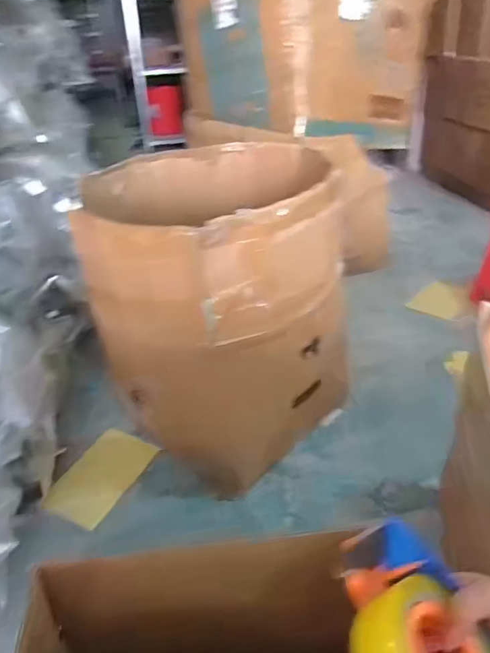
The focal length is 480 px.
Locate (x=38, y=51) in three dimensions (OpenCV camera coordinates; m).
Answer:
(-0.928, -1.232, 2.211)

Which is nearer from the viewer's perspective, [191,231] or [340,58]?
[191,231]

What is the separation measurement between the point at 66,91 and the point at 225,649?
2.432m

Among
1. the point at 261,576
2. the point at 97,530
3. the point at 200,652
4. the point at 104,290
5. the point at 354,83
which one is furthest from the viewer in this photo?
the point at 354,83

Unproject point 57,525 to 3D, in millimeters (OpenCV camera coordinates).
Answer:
(-396, 423, 1008)

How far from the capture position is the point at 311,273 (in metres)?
0.995

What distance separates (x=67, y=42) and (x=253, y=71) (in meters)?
1.212

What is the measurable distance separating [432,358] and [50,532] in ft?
3.991

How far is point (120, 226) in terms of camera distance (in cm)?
83.4

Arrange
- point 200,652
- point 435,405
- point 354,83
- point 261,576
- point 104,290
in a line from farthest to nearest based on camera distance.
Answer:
point 354,83 > point 435,405 > point 104,290 > point 261,576 > point 200,652

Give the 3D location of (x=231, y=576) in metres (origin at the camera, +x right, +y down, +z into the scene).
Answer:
(-0.021, 0.401, 0.756)

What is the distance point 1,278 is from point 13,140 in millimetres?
594

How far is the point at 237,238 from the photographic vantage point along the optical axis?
2.724 ft

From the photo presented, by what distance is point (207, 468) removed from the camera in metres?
1.242

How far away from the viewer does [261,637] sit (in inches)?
29.00

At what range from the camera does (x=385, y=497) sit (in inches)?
44.66

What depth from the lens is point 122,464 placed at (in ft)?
4.253

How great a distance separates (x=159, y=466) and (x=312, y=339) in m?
0.546

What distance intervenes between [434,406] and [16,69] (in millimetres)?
1705

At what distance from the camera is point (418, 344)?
5.248 ft

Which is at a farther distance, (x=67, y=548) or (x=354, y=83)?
(x=354, y=83)

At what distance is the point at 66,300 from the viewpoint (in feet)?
5.407
